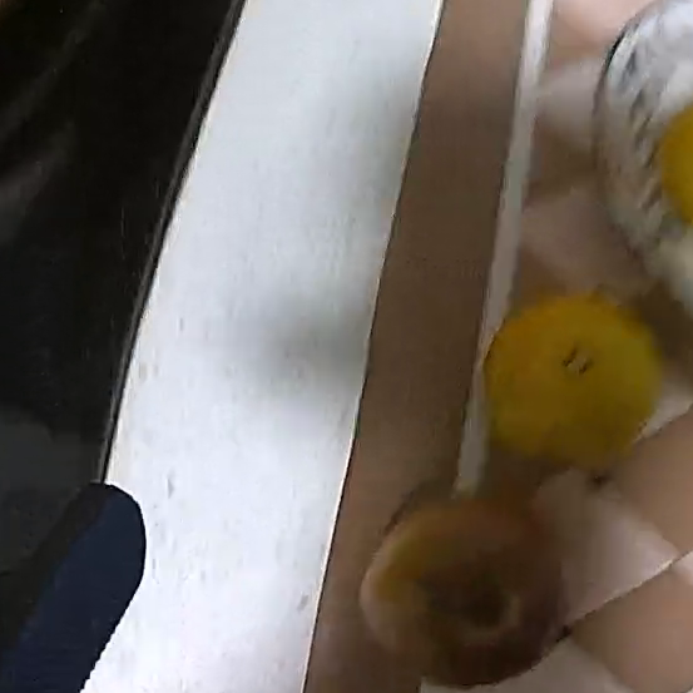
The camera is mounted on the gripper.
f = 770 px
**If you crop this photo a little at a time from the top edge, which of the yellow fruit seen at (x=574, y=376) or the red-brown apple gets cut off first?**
the yellow fruit

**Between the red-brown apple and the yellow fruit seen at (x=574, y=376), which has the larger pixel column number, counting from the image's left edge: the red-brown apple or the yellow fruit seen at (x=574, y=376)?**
the yellow fruit

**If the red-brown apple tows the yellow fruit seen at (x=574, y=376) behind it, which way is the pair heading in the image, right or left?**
left

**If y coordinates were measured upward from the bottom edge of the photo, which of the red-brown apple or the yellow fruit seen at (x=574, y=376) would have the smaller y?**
the red-brown apple

